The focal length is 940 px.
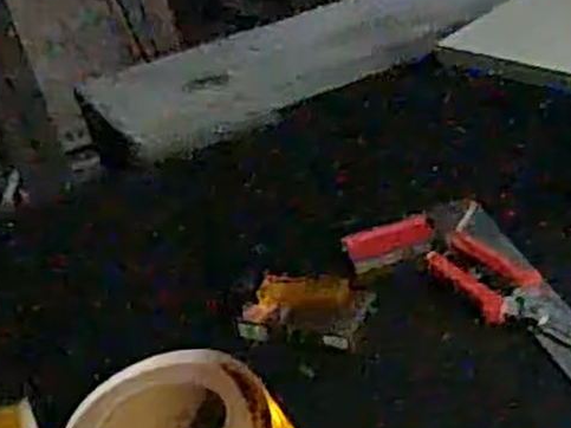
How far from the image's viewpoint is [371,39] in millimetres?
1175

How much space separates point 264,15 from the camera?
132.7 centimetres

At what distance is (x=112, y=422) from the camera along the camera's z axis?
0.59 meters

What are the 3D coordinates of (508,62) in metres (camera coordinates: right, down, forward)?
(0.255, -0.174, 1.070)

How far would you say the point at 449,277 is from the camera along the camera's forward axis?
0.71m

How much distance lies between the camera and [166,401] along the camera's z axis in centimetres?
59.5

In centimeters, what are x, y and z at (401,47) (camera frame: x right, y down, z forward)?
(14.2, -19.9, 115.3)

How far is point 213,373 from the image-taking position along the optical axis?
1.962 ft

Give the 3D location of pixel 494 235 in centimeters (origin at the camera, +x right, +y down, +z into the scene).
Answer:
(16.6, 1.7, 73.5)

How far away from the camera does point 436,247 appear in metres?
0.74

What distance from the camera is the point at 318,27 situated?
1183mm

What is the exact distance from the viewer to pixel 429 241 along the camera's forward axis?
75.0 centimetres
